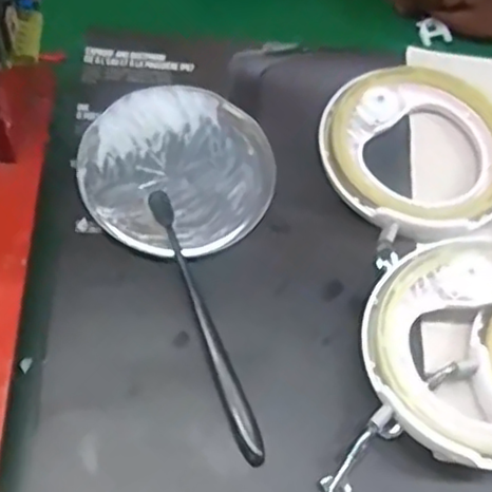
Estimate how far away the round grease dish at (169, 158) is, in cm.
47.6
